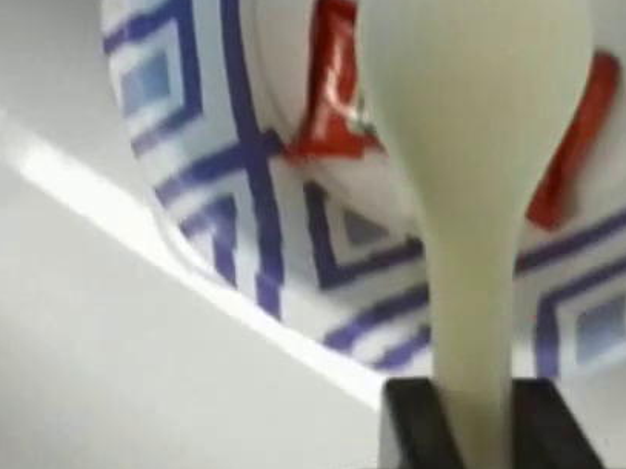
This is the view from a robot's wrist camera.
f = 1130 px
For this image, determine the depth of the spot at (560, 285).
around 22.4 centimetres
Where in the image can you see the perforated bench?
I don't see the perforated bench anywhere in the frame.
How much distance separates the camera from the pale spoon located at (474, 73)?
around 17.3 centimetres
